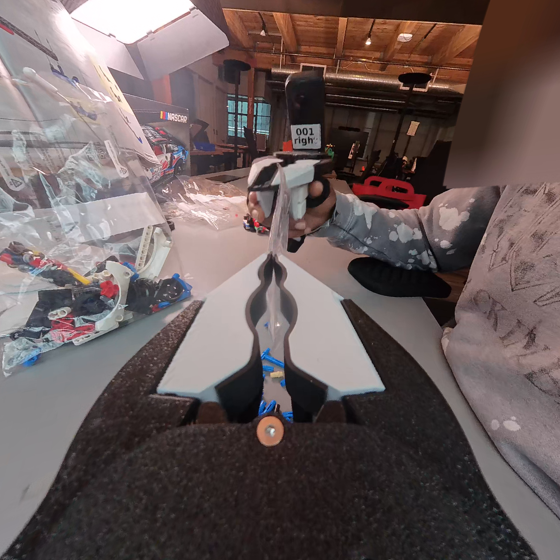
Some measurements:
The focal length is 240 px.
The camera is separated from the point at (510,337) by 0.23 m.
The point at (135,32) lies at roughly 0.53 m from the camera.
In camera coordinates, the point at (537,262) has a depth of 0.23 m.
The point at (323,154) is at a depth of 0.29 m.
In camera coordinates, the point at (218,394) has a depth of 0.06 m.
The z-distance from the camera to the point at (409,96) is 3.32 m.
